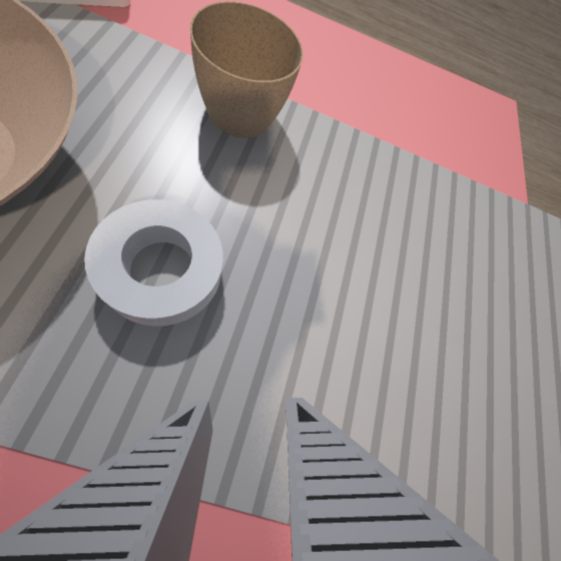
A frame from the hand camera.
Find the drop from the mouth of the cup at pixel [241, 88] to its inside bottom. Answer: approx. 4.5 centimetres
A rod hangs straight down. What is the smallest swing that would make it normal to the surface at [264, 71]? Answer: approx. 76°
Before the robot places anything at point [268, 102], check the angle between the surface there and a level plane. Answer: approx. 84°
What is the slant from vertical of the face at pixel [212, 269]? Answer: approx. 90°
